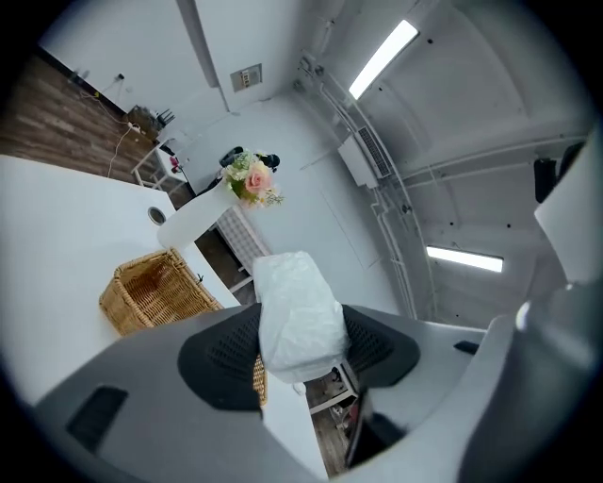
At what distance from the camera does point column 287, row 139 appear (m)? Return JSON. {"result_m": 2.42}
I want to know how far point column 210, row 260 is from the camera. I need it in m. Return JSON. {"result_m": 1.73}
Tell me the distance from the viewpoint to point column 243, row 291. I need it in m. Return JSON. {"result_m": 2.13}
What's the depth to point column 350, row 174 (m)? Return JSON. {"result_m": 2.77}
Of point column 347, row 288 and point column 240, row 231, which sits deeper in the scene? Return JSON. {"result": "point column 347, row 288"}
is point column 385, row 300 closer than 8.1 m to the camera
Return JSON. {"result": true}
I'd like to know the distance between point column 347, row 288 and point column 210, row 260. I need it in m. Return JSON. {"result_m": 2.73}
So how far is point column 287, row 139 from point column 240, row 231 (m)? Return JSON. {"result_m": 2.11}
